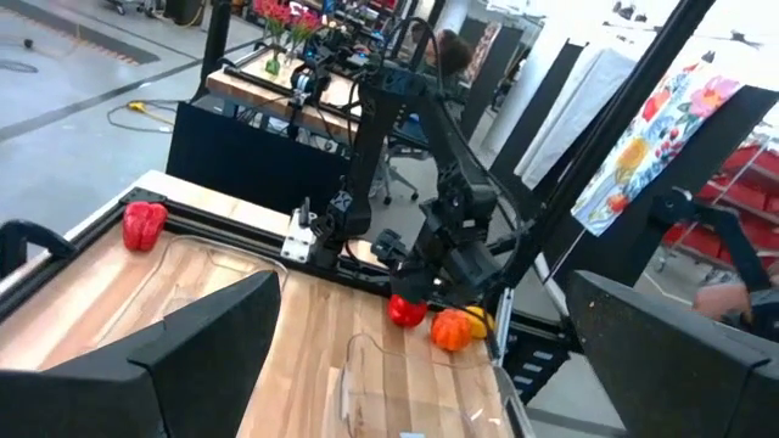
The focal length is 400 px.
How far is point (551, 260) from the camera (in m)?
3.200
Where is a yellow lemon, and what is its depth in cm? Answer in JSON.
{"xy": [475, 332], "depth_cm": 76.5}
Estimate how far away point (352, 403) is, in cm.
56.4
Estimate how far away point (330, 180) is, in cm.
170.7
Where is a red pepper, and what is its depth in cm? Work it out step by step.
Position in the image: (144, 214)
Opposite edges: (142, 249), (146, 202)
Span in the image = √((146 − 142)² + (249 − 202)²) = 47 px
Actual span ≈ 7.8 cm
Distance = focal length × actual span / span in the image = 400 × 7.8 / 47 = 66.4 cm
